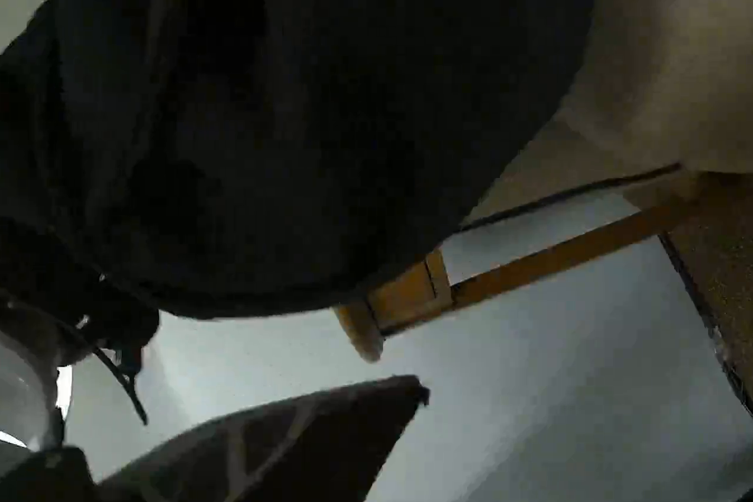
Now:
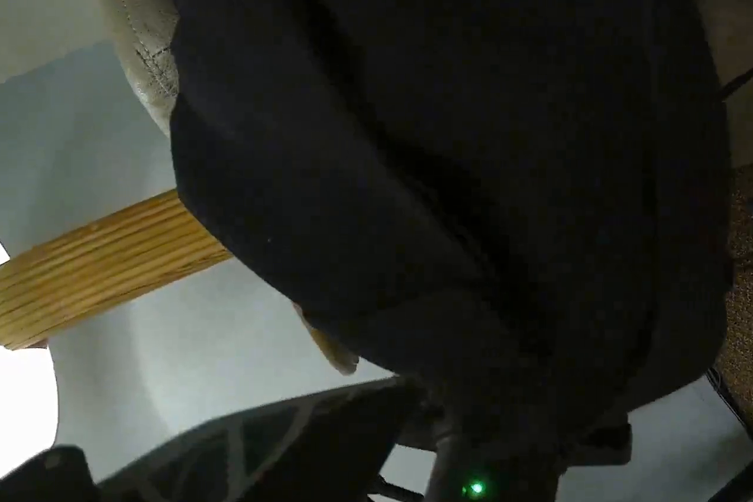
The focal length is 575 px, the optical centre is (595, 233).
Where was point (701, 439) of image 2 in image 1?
[723, 446]
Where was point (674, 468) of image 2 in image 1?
[692, 472]
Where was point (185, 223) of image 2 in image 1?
hidden
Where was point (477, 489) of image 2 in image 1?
moved
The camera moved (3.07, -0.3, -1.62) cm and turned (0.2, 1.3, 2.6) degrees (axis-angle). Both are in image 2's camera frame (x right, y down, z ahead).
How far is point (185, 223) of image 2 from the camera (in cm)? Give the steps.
In image 1: hidden, so can't triangulate
Estimated depth ≈ 71.3 cm
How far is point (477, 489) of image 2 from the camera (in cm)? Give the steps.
In image 1: it moved, so can't triangulate
Estimated depth ≈ 28.5 cm
